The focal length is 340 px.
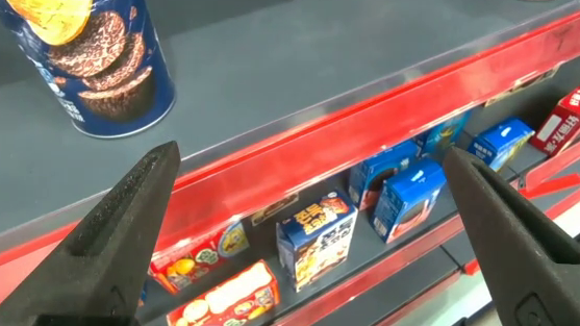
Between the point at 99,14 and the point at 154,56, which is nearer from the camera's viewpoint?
the point at 99,14

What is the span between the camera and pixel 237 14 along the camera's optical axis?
0.30 metres

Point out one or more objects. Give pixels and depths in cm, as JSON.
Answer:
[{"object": "shelf", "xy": [295, 47], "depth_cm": 27.0}, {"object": "blue can", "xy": [97, 56], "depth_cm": 16.9}]

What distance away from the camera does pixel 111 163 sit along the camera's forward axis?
196 millimetres

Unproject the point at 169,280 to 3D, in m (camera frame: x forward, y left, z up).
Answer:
(0.522, 0.190, -0.185)

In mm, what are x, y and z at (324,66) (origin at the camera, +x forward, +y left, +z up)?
(255, -25, 72)

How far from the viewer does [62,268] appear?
0.07m

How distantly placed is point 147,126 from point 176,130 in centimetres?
1.8

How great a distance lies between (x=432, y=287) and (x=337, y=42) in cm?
69.1

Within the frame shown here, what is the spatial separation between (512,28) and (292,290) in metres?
0.45

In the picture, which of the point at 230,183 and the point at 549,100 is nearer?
the point at 230,183

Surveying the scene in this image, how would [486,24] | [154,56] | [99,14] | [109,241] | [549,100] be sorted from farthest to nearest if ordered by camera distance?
1. [549,100]
2. [486,24]
3. [154,56]
4. [99,14]
5. [109,241]

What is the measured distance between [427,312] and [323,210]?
1.854 ft

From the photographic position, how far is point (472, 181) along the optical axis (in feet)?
0.36

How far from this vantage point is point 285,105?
227 mm

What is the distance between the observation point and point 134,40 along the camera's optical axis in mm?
178

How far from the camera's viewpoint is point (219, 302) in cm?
45.7

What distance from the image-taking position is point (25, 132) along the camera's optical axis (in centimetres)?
21.2
